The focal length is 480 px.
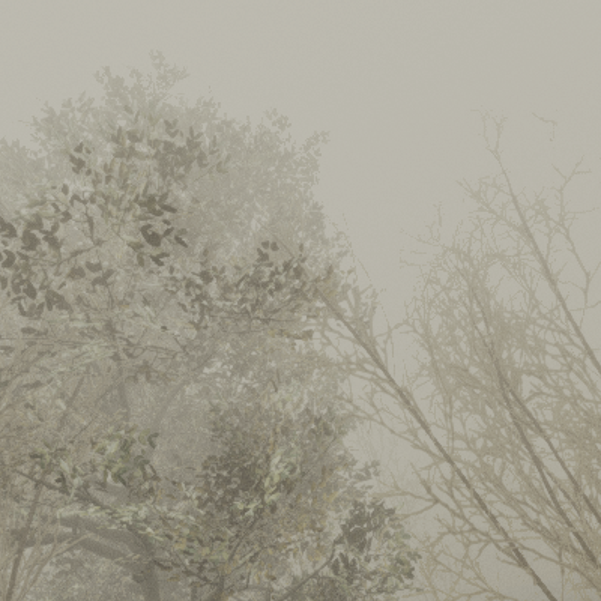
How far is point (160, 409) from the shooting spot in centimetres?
1189

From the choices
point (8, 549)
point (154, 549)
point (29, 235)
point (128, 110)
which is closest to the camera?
point (29, 235)

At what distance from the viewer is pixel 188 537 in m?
7.55

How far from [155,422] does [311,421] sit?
437cm

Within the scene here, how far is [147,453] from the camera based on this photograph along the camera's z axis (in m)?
11.2

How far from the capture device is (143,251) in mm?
5698

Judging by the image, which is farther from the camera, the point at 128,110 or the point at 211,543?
the point at 211,543

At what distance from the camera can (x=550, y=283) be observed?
10.7 metres

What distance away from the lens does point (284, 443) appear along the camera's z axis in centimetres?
1300

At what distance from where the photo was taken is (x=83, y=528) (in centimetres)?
977

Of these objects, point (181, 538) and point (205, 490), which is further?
point (205, 490)

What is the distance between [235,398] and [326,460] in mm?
4199

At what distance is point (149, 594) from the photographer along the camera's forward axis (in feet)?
31.5

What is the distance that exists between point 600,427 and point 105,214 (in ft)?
29.7

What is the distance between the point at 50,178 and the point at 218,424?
6.54 m

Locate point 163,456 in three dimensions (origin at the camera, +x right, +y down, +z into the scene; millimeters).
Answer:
(-3771, 4296, 12883)

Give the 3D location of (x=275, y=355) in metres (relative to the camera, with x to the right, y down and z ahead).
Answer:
(-0.79, 1.75, 14.76)

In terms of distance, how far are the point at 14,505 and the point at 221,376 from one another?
16.2 feet

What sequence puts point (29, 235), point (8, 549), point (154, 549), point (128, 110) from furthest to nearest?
point (154, 549) → point (8, 549) → point (128, 110) → point (29, 235)

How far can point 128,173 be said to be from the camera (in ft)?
18.7

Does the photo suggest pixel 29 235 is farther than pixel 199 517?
No
